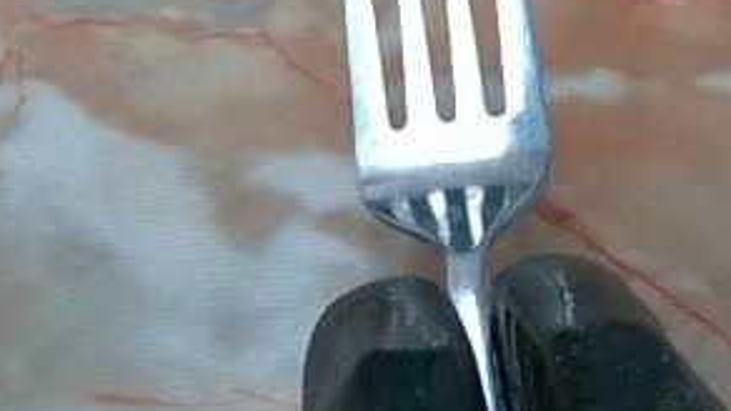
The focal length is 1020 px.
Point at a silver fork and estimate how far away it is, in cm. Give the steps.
Location: (456, 179)
Opposite edges: (358, 184), (550, 168)
Apparent size = √((550 − 358)² + (184 − 168)²) = 193 px
Actual size ≈ 2.4 cm
Depth = focal length × actual size ÷ apparent size = 1020 × 2.4 ÷ 193 = 12.7 cm
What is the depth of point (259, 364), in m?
0.13
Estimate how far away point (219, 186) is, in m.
0.15
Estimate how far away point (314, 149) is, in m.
0.16
